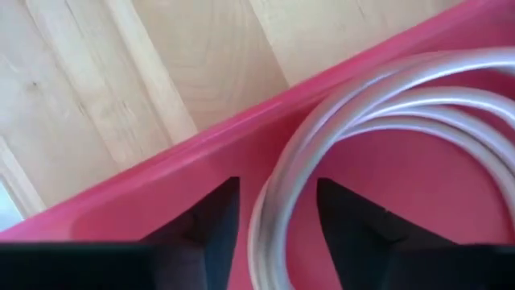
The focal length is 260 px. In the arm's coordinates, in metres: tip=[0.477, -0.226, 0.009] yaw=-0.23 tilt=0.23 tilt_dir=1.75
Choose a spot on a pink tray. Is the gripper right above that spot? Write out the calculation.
Pink tray: pixel (403, 167)
Where the gripper would land: (281, 189)
Error right in the picture ≈ 0.054 m
Error up in the picture ≈ 0.007 m
Picture right, in the arm's axes = (cos(yaw), sin(yaw)) = (cos(-0.23), sin(-0.23)) = (0.974, -0.228)
Picture up, in the arm's axes = (-sin(yaw), cos(yaw)) = (0.228, 0.974)
Move = error right × picture right + error up × picture up = 0.054 × (0.974, -0.228) + 0.007 × (0.228, 0.974) = (0.054, -0.005) m
Target = tip + move = (0.477, -0.226) + (0.054, -0.005) = (0.531, -0.231) m
Distance to move = √(0.054² + (-0.005)²) = 0.054 m
Lined up (within 0.02 m)? 0.054 ≥ 0.02, so no
